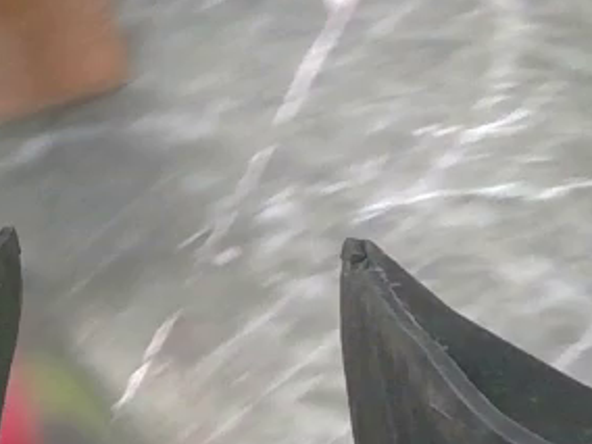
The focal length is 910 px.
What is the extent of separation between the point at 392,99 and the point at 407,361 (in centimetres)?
38.9

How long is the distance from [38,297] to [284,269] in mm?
123

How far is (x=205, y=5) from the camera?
500 millimetres

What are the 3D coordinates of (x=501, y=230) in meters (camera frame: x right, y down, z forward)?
(0.098, 0.003, 0.451)

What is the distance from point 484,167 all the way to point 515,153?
18 millimetres

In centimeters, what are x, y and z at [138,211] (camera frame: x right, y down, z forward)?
(-8.1, -0.6, 45.8)

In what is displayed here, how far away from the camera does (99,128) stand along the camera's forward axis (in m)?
0.47

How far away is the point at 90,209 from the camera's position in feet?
1.51

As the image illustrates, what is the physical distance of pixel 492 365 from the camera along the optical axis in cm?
9.4

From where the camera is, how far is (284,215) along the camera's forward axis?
456 millimetres

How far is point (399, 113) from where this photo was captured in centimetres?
47.3

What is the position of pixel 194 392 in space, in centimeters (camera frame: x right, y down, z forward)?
(-4.8, 7.9, 42.7)

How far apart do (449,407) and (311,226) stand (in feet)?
1.22

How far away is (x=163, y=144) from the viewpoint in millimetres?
471

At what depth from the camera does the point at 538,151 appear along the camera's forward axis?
465mm

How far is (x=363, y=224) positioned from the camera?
453mm
